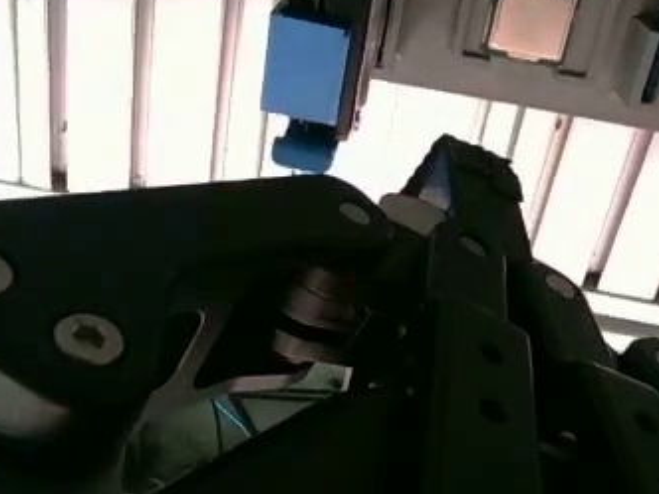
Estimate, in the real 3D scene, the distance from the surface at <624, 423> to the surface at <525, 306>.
1.3 in
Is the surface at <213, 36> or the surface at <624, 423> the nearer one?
the surface at <624, 423>
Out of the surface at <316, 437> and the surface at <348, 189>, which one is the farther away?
the surface at <348, 189>
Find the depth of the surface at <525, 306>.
4.8 in
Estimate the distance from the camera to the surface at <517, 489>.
2.9 in
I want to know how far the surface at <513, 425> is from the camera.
3.2 in
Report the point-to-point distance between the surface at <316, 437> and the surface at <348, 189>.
1.8 in
